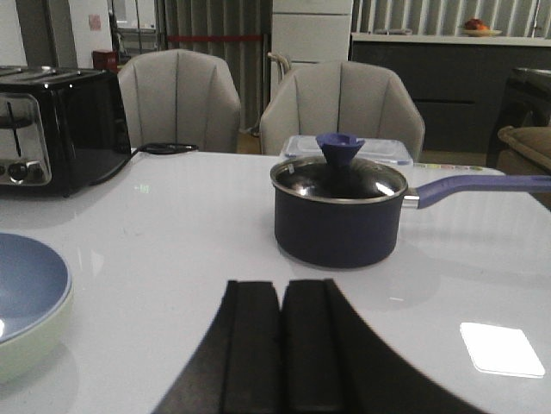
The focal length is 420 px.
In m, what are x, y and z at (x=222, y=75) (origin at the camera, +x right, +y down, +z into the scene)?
(-0.174, -0.421, 1.474)

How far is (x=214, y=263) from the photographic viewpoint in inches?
20.11

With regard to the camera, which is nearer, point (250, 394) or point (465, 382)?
point (250, 394)

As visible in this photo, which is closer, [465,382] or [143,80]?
[465,382]

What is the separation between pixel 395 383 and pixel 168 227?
54.7cm

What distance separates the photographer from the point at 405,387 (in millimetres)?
75

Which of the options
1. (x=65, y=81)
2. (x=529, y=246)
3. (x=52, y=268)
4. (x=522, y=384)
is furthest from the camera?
(x=65, y=81)

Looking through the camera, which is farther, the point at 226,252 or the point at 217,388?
the point at 226,252

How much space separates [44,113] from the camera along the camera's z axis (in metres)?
0.62

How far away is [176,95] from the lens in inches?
60.42

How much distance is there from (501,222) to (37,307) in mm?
613

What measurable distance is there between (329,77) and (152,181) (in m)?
0.78

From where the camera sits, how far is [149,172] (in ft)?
2.60

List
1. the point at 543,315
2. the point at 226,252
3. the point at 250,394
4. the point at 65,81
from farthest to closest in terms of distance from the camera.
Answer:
the point at 65,81 > the point at 226,252 > the point at 543,315 > the point at 250,394

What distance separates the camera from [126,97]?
1.45m

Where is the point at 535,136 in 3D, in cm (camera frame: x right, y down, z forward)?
(88.6, -20.3, 144.1)

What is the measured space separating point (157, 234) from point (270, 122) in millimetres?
752

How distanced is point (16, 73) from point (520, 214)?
2.739 feet

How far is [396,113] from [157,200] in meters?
0.83

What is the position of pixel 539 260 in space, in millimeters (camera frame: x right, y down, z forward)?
(336, 80, 539)

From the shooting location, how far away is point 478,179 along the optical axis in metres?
0.52

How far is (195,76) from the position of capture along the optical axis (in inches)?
58.95

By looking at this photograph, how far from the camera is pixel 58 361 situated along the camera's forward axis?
362 millimetres
